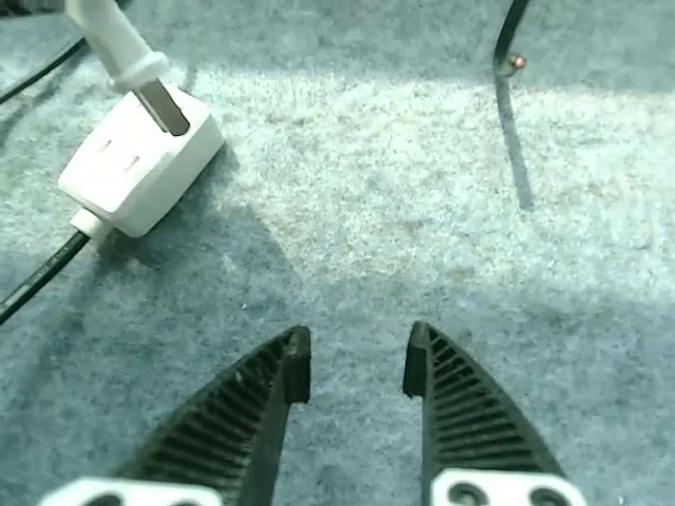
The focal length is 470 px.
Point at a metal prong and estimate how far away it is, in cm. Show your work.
Position in the image: (164, 105)
Edges: (145, 85), (181, 134)
Apparent span = √((181 − 145)² + (134 − 85)²) = 61 px
Real span ≈ 1.7 cm
Distance from the camera = focal length × real span / apparent span = 470 × 1.7 / 61 = 13.1 cm
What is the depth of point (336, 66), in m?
0.185
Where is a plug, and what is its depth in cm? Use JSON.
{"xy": [112, 37], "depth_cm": 10.8}
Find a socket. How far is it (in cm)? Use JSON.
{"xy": [136, 159], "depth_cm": 14.9}
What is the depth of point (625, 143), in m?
0.175
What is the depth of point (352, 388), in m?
0.147
